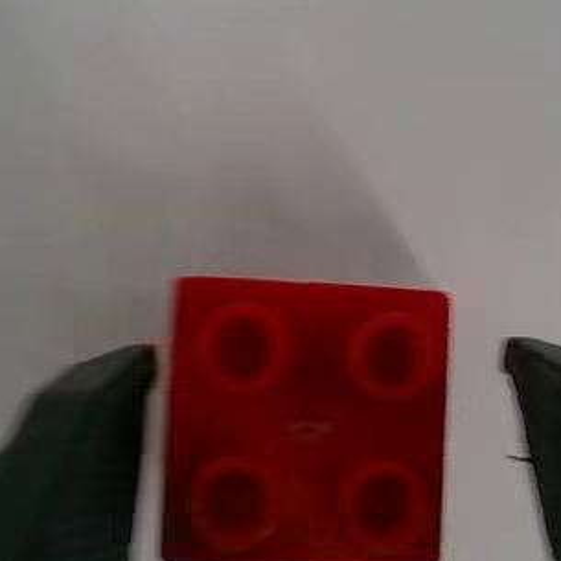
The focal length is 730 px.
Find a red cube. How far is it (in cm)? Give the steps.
Location: (309, 420)
Edges: (166, 419), (444, 430)
Size in the image = √((444 − 166)² + (430 − 419)²) = 278 px
Actual size ≈ 3.4 cm
Depth = focal length × actual size ÷ size in the image = 730 × 3.4 ÷ 278 = 8.9 cm
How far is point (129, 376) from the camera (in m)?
0.089
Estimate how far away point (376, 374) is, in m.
0.090
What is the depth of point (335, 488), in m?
0.089
